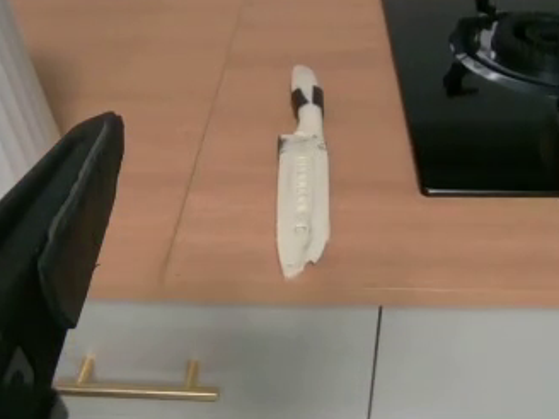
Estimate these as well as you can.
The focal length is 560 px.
The physical width of the white knife at 302,147 comes out to 40 mm.
Relative to the camera, the drawer at 290,339 sits at a depth of 472 mm.
The actual distance between the drawer at 290,339 and the white knife at 302,147 is close to 165 mm.
The camera is separated from the handle at 203,390 by 486 mm.
